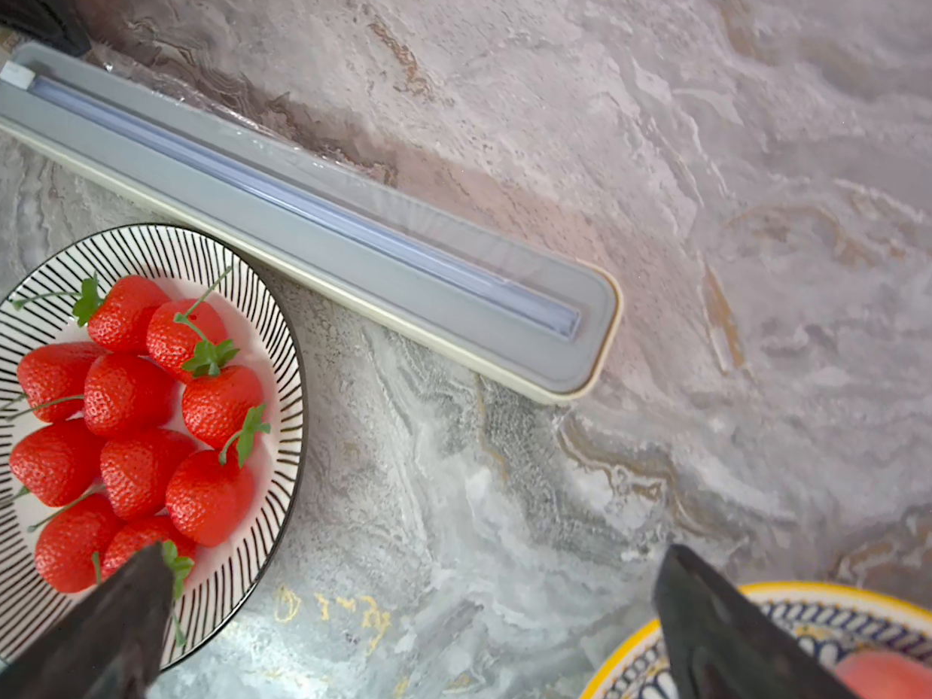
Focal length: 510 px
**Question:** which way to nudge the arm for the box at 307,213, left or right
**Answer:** left

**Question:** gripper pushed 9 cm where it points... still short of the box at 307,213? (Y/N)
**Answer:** Y

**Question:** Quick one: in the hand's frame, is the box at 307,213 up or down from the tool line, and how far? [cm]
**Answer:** 1.3 cm up

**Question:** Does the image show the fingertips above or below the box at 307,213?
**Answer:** below

